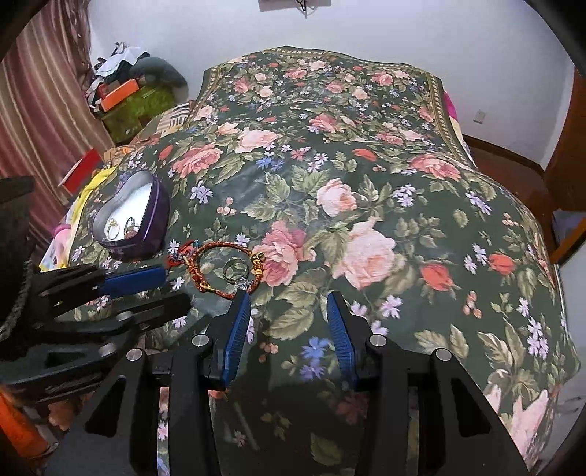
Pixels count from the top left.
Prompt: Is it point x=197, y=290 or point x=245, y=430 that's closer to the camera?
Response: Point x=245, y=430, it seems.

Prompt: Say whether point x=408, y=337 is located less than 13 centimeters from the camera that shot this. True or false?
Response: True

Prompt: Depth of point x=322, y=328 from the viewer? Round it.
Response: Roughly 12 centimeters from the viewpoint.

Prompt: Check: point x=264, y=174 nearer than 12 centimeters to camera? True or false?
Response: False

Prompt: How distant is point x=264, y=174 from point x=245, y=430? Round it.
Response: Estimated: 20 centimeters.

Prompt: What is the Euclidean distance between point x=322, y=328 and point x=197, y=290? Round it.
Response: Somewhere around 11 centimeters.

